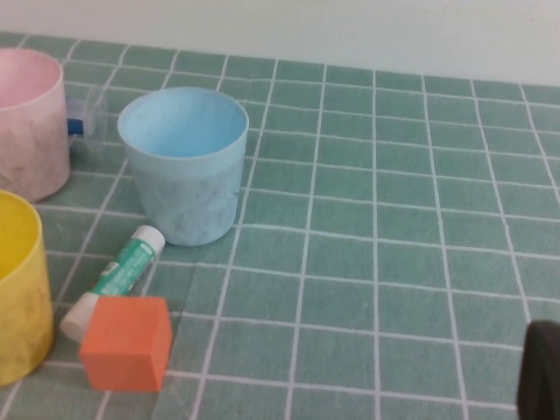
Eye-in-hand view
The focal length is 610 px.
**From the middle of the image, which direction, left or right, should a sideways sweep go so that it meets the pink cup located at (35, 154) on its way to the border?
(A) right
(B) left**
(B)

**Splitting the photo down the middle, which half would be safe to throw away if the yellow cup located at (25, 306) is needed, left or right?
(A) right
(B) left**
(A)

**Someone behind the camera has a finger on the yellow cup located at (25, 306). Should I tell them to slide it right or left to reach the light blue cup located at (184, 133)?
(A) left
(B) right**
(B)

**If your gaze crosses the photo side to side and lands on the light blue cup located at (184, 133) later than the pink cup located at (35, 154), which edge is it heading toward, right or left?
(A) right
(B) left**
(A)

